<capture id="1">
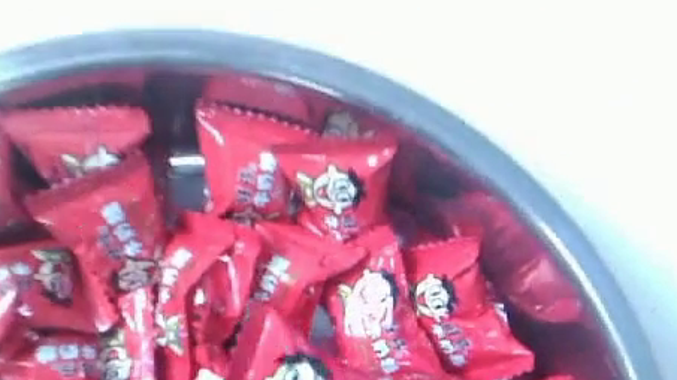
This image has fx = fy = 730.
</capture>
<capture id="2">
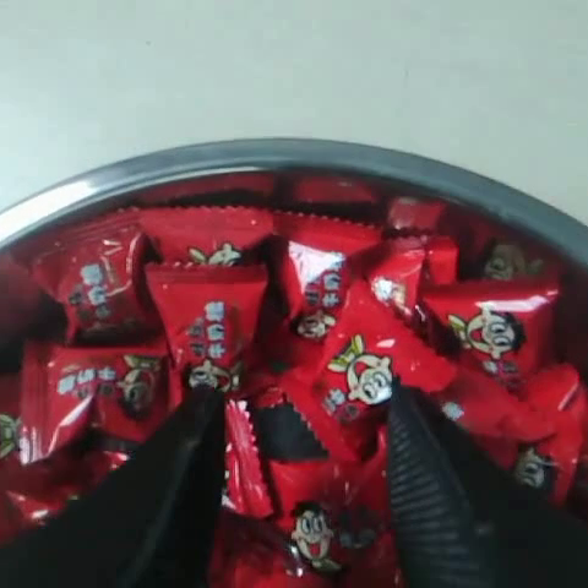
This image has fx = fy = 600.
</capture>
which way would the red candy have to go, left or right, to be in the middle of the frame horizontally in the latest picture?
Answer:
right
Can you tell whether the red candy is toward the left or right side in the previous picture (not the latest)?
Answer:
left
